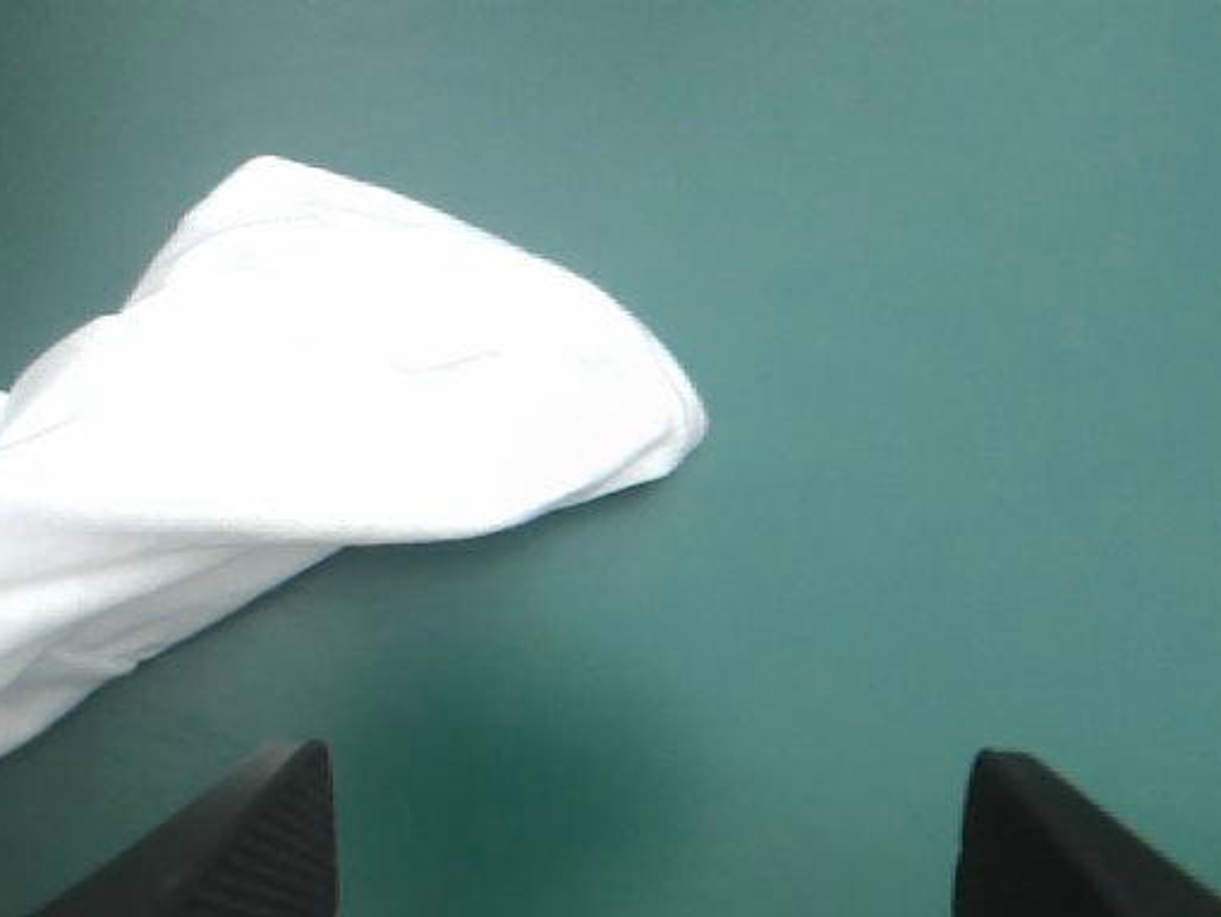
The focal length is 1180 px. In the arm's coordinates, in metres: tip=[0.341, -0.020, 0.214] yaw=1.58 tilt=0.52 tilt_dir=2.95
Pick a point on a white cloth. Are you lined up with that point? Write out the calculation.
White cloth: at (333, 369)
Going straight down, the gripper lands at: (569, 760)
Offset right in the picture ≈ -0.049 m
Offset up in the picture ≈ 0.074 m
Picture right, in the arm's axes = (cos(yaw), sin(yaw)) = (cos(1.58), sin(1.58)) = (-0.009, 1.000)
Picture up, in the arm's axes = (-sin(yaw), cos(yaw)) = (-1.000, -0.009)
Move = offset right × picture right + offset up × picture up = -0.049 × (-0.009, 1.000) + 0.074 × (-1.000, -0.009) = (-0.074, -0.050) m
New position = tip + move = (0.341, -0.020) + (-0.074, -0.050) = (0.267, -0.070) m
Length of the move = √((-0.074)² + (-0.050)²) = 0.089 m
Lined up (within 0.02 m)? 0.089 ≥ 0.02, so no
